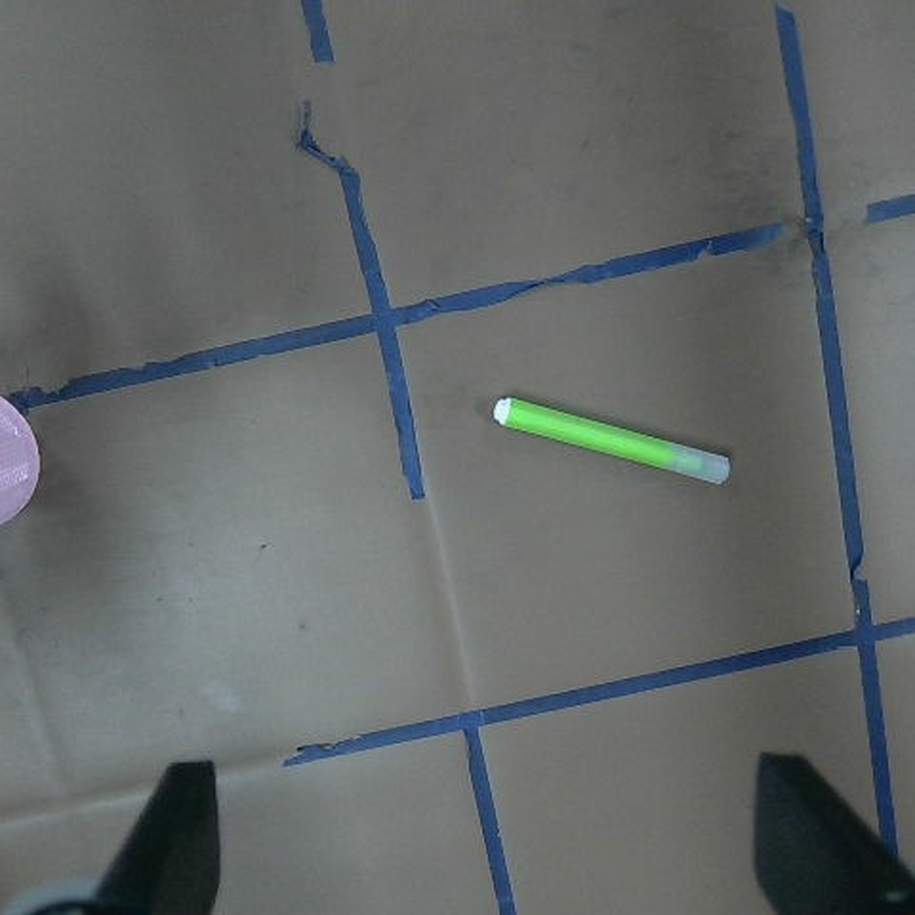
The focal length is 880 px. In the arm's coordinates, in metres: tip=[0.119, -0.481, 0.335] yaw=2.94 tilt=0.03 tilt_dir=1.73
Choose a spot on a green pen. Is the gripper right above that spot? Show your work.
Green pen: at (515, 414)
Where the gripper would land: (432, 486)
Gap right in the image ~ 0.046 m
Gap up in the image ~ 0.041 m
Image right, in the arm's axes = (cos(yaw), sin(yaw)) = (cos(2.94), sin(2.94)) = (-0.980, 0.200)
Image up, in the arm's axes = (-sin(yaw), cos(yaw)) = (-0.200, -0.980)
Move = gap right * image right + gap up * image up = 0.046 * (-0.980, 0.200) + 0.041 * (-0.200, -0.980) = (-0.053, -0.031) m
Target = tip + move = (0.119, -0.481) + (-0.053, -0.031) = (0.066, -0.512) m
Distance to move = sqrt((-0.053)**2 + (-0.031)**2) = 0.061 m
Lined up (within 0.02 m)? 0.061 >= 0.02, so no
